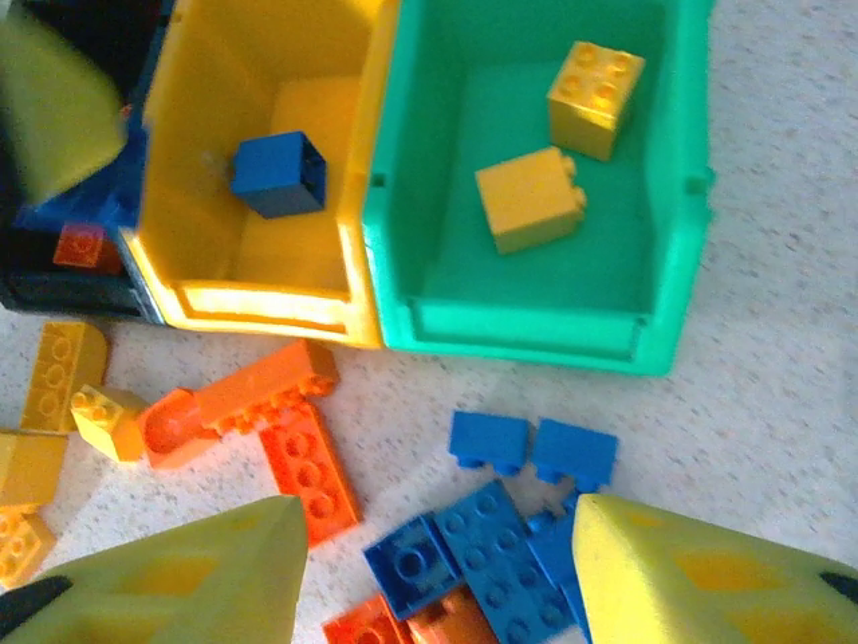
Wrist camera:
Q1. After rotating the frame by 180°, which direction from the blue brick located at column 484, row 439, right or left, would you look to find the orange brick located at column 299, row 448?
(1) left
(2) right
A1. (2)

Q2. Which side of the blue brick located at column 484, row 439, left or right in the camera view, faces away from the orange brick located at column 299, row 448?
(1) left
(2) right
A2. (2)

Q3. Which of the yellow brick located at column 591, row 90 or the blue brick located at column 484, row 439 has the larger y coordinate if y increases downward in the image?
(1) the blue brick
(2) the yellow brick
A3. (1)

